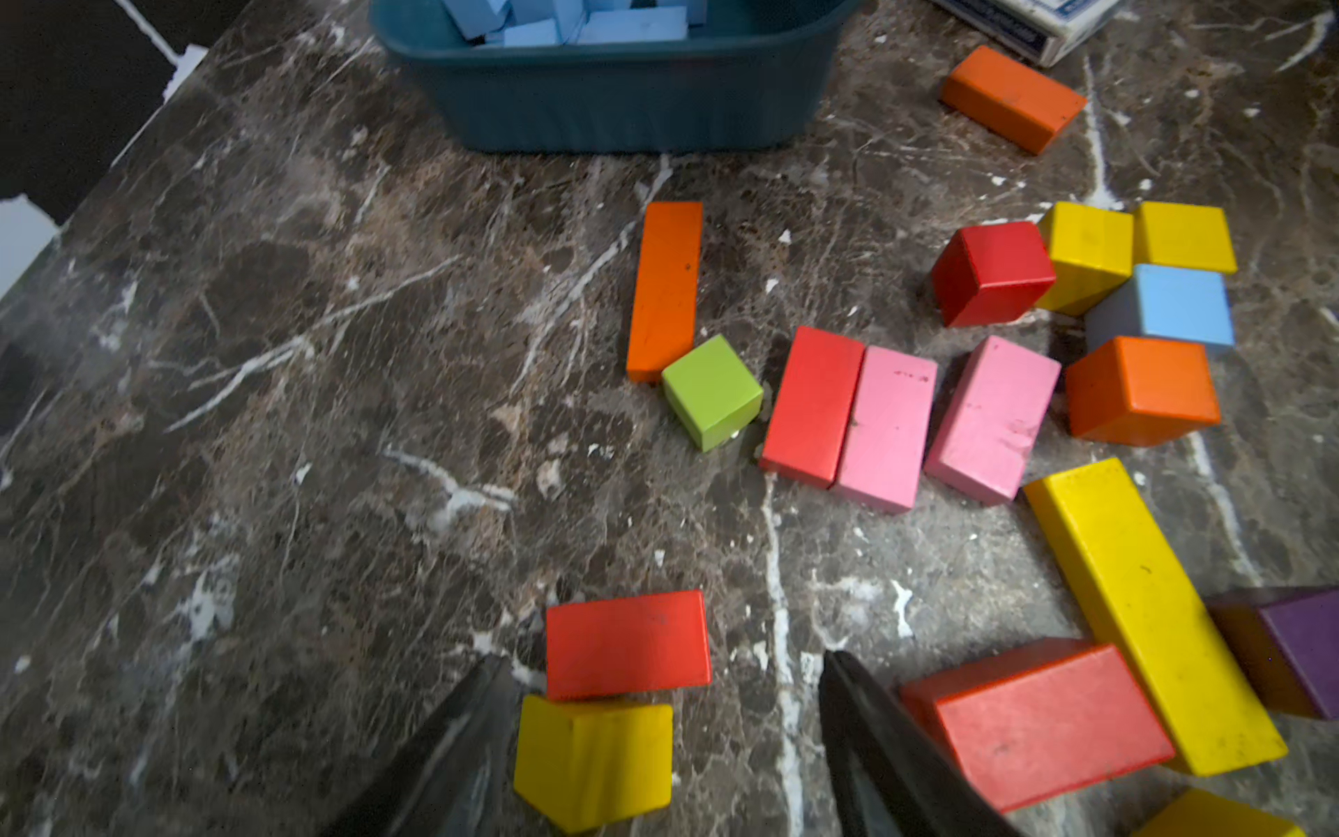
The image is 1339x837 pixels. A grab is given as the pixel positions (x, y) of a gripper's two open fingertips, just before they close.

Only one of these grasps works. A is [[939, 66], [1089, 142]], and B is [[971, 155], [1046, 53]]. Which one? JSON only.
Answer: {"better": "A", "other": "blocked"}

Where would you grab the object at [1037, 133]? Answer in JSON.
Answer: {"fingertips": [[948, 61], [1061, 167]]}

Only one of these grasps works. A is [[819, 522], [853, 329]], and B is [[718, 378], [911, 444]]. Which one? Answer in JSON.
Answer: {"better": "A", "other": "blocked"}

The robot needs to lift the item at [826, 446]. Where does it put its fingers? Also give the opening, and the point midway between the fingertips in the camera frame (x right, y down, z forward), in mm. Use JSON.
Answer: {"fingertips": [[771, 500], [903, 347]], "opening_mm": 89, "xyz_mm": [78, 6, 202]}

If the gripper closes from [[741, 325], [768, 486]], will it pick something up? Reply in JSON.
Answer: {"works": false, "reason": "slips"}

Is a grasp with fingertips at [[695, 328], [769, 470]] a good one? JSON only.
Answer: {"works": true}

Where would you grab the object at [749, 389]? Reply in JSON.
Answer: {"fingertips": [[660, 439], [759, 372]]}

